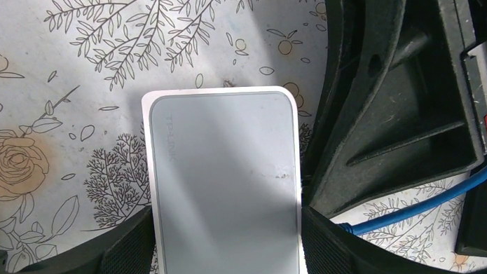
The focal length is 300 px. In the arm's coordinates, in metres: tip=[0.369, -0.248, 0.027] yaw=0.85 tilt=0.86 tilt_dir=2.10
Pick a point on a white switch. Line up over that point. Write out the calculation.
White switch: at (224, 182)
Spot straight below the gripper: (231, 209)
Error right in the image ≈ -0.007 m
Error up in the image ≈ 0.015 m
Image right, in the arm's axes = (cos(yaw), sin(yaw)) = (cos(0.85), sin(0.85)) = (0.660, 0.751)
Image up, in the arm's axes = (-sin(yaw), cos(yaw)) = (-0.751, 0.660)
Move = error right × image right + error up × image up = -0.007 × (0.660, 0.751) + 0.015 × (-0.751, 0.660) = (-0.016, 0.005) m
Goal = tip + move = (0.369, -0.248) + (-0.016, 0.005) = (0.353, -0.243) m
Distance to move = √((-0.016)² + 0.005²) = 0.017 m
Lined up to begin with (within 0.02 m)? 0.017 < 0.02, so yes
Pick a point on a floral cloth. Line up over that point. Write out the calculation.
Floral cloth: at (43, 70)
Spot straight below the gripper: (231, 209)
Error right in the image ≈ -0.082 m
Error up in the image ≈ 0.065 m
Image right, in the arm's axes = (cos(yaw), sin(yaw)) = (cos(0.85), sin(0.85)) = (0.660, 0.751)
Image up, in the arm's axes = (-sin(yaw), cos(yaw)) = (-0.751, 0.660)
Move = error right × image right + error up × image up = -0.082 × (0.660, 0.751) + 0.065 × (-0.751, 0.660) = (-0.103, -0.019) m
Goal = tip + move = (0.369, -0.248) + (-0.103, -0.019) = (0.266, -0.267) m
Distance to move = √((-0.103)² + (-0.019)²) = 0.105 m
Lined up to begin with (within 0.02 m)? 0.105 ≥ 0.02, so no
